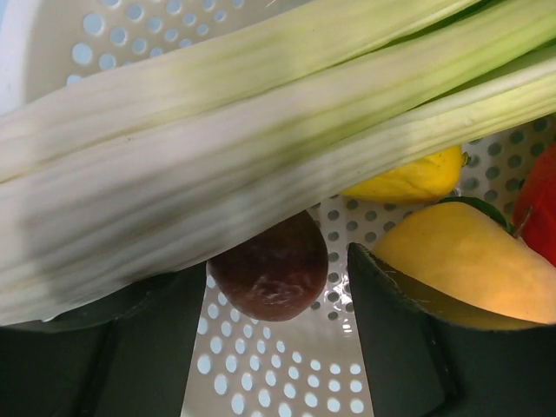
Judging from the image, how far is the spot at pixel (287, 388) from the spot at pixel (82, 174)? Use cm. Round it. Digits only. 14
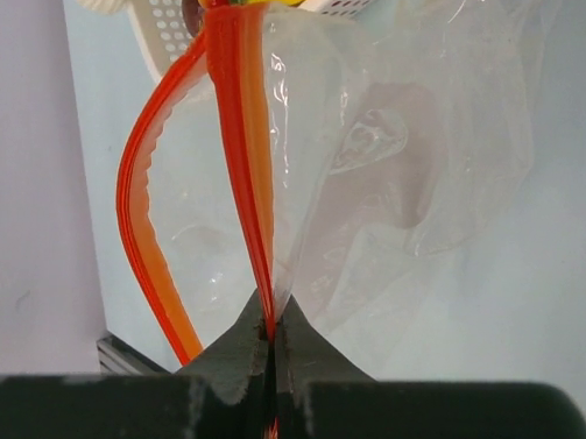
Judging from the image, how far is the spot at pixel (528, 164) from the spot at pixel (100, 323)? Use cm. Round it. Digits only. 78
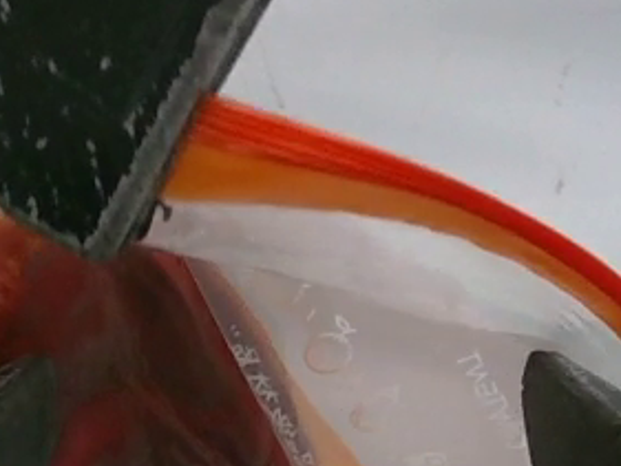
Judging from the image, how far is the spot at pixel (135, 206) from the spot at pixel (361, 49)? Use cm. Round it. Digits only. 36
